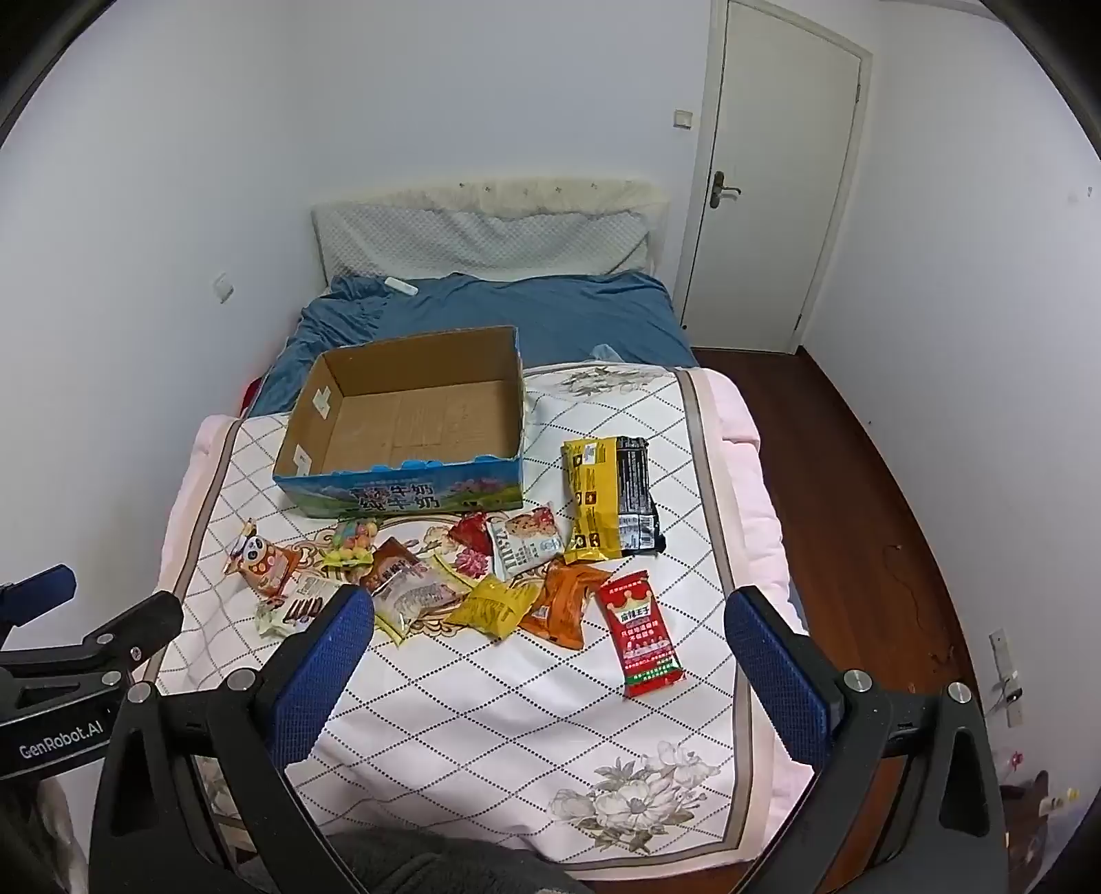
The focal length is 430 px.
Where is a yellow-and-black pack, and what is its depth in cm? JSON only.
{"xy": [605, 470], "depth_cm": 52.3}
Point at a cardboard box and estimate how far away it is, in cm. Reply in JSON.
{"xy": [414, 423], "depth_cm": 66.4}
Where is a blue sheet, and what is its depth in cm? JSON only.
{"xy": [625, 311], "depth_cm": 153.9}
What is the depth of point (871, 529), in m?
1.421
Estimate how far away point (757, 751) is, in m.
0.364
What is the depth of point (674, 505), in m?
0.531
